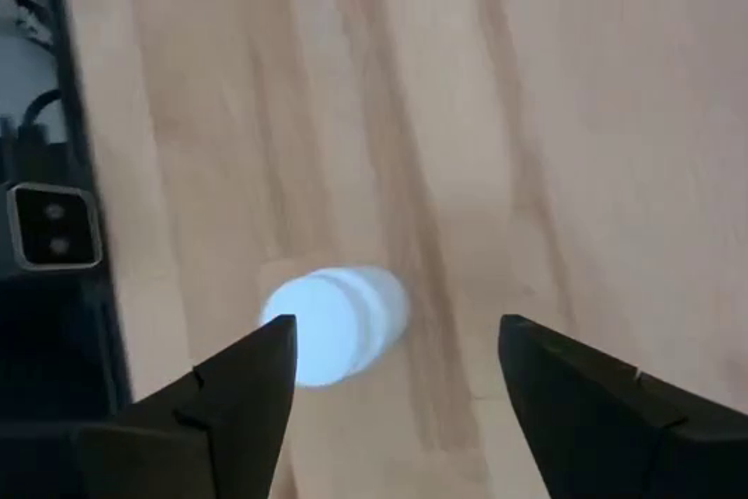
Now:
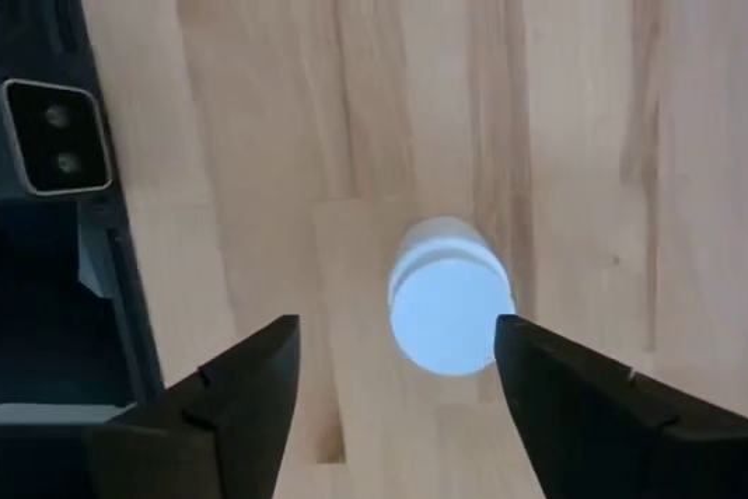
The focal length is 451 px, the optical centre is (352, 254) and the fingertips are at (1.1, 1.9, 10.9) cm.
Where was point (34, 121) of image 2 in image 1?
[38, 215]
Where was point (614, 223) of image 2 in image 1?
[519, 253]
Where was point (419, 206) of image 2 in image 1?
[341, 258]
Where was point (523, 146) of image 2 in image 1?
[422, 199]
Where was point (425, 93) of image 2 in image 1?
[336, 166]
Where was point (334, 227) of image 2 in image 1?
[273, 284]
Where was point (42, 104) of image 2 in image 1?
[45, 202]
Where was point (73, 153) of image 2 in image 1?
[65, 237]
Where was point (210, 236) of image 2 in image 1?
[178, 300]
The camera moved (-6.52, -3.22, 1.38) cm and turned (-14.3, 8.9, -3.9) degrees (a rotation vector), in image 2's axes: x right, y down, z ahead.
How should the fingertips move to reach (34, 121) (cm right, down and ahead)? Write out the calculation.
In image 1: (38, 215)
Lens distortion: small
Without the rotation = (38, 215) rotated by (14.3, -8.9, 3.9) degrees = (-99, 53)
Disparity in x = -99 - 34 = -133 px
Pixels from centre = -99 - 352 = -451 px
Depth = (focal length * move right - pixels from centre * move ahead) / disparity = (451 * (-6.52) - (-451) * 1.38) / (-133) = (-2940.52 - (-622.38)) / (-133) = -2318.14 / (-133) = 17.4 cm
Right of the camera = (x - centre x) * depth / focal length = (34 - 352) * 17.4 / 451 = -12.3 cm
Down from the camera = (y - centre y) * depth / focal length = (121 - 254) * 17.4 / 451 = -5.1 cm
From the fingertips = (right, down, depth) - fingertips = (-12.3, -5.1, 17.4) - (1.1, 1.9, 10.9) = (-13.4, -7.0, 6.5) cm
Would closing now pinch that exact spot? no
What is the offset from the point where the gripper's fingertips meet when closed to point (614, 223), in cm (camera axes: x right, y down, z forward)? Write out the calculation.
In image 1: (519, 253)
Lens distortion: small
Without the rotation = (519, 253) rotated by (14.3, -8.9, 3.9) degrees = (450, 149)
Disparity in x = 450 - 614 = -164 px
Pixels from centre = 450 - 352 = 98 px
Depth = (focal length * move right - pixels from centre * move ahead) / disparity = (451 * (-6.52) - 98 * 1.38) / (-164) = (-2940.52 - 135.24) / (-164) = -3075.76 / (-164) = 18.8 cm
Right of the camera = (x - centre x) * depth / focal length = (614 - 352) * 18.8 / 451 = 10.9 cm
Down from the camera = (y - centre y) * depth / focal length = (223 - 254) * 18.8 / 451 = -1.3 cm
From the fingertips = (right, down, depth) - fingertips = (10.9, -1.3, 18.8) - (1.1, 1.9, 10.9) = (9.8, -3.2, 7.9) cm
Would closing now pinch that exact spot? no
